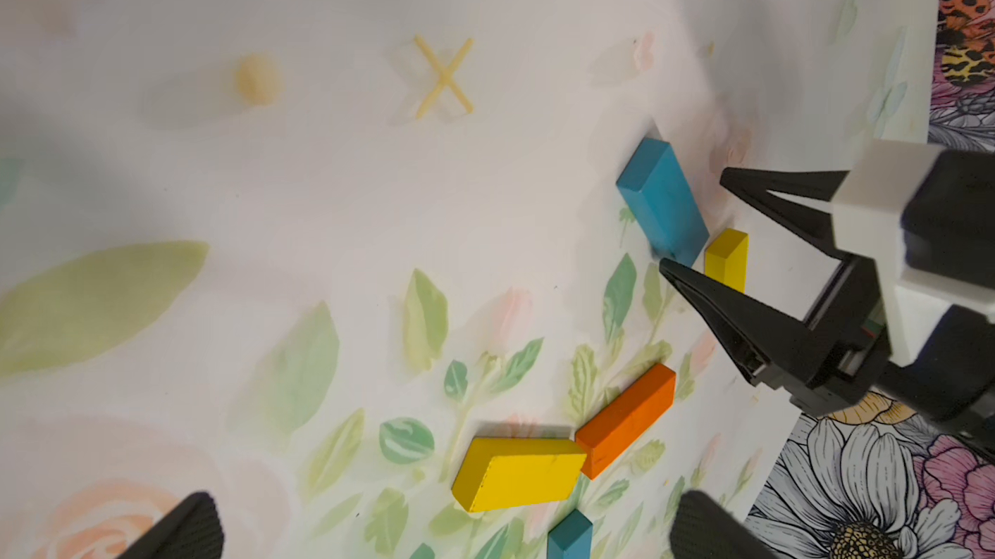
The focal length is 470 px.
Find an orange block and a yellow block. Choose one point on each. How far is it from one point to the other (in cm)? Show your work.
Orange block: pixel (615, 429), depth ~ 28.8 cm
Yellow block: pixel (516, 472), depth ~ 23.8 cm
Difference across the image ~ 6.7 cm
Depth difference = 28.8 - 23.8 = 5.0 cm
Distance = sqrt(difference across the image**2 + depth difference**2) = sqrt(6.7**2 + 5.0**2) = 8.4 cm
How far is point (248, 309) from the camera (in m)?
0.144
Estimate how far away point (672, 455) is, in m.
0.396
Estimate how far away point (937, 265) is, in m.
0.173
